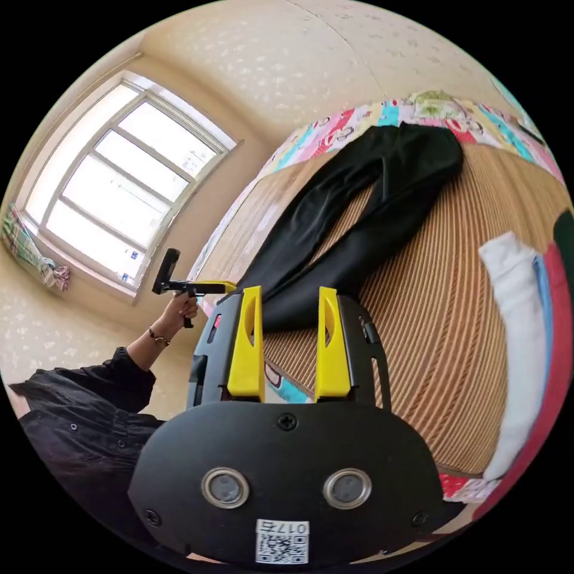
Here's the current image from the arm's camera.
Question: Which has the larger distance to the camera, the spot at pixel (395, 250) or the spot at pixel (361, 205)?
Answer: spot at pixel (361, 205)

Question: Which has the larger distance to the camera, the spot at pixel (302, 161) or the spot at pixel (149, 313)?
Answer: spot at pixel (149, 313)

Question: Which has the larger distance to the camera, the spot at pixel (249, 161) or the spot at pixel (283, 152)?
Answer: spot at pixel (249, 161)

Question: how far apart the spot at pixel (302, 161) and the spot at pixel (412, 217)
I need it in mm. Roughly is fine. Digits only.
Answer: 680

